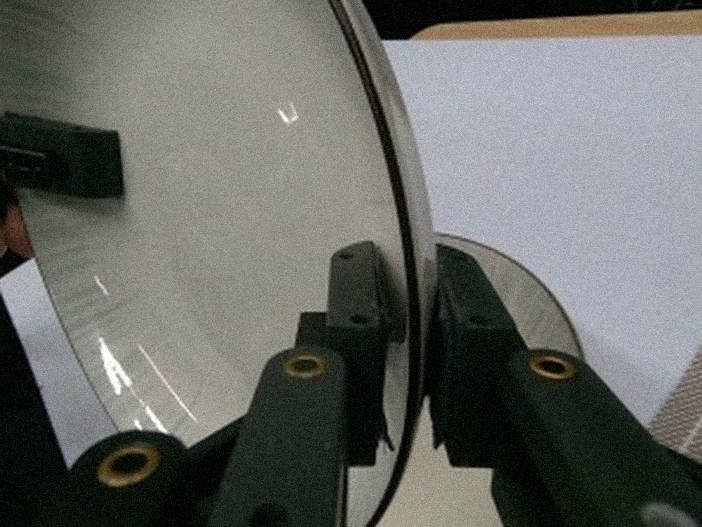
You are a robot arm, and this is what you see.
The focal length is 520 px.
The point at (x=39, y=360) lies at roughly 34.1 cm from the camera.
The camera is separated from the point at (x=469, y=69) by 47.0 cm.
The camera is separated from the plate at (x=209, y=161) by 16.4 cm.
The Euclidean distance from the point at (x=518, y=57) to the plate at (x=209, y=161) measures 37.9 cm.
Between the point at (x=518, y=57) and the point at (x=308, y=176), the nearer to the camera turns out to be the point at (x=308, y=176).
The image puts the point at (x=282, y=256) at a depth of 14.6 cm.
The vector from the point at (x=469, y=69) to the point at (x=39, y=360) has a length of 41.9 cm.
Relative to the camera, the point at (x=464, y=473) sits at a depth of 17.9 cm.
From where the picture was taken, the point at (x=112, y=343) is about 19.5 cm away.
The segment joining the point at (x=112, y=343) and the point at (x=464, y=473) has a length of 13.8 cm.
